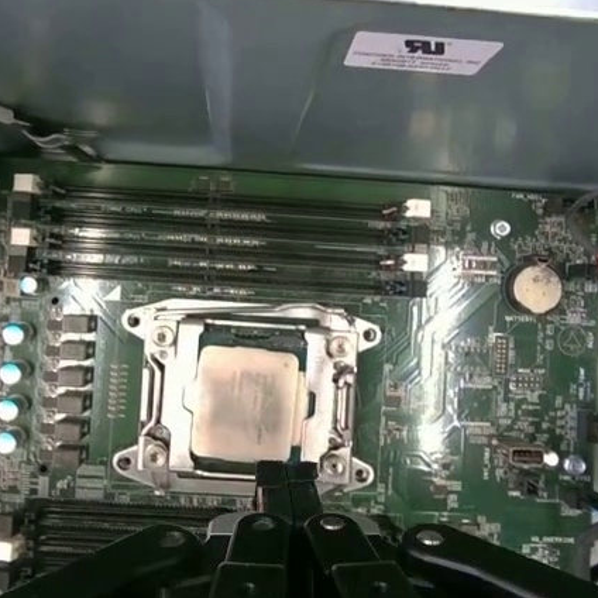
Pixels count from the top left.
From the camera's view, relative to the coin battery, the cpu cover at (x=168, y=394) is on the left.
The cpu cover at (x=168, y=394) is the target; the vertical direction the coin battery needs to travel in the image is down.
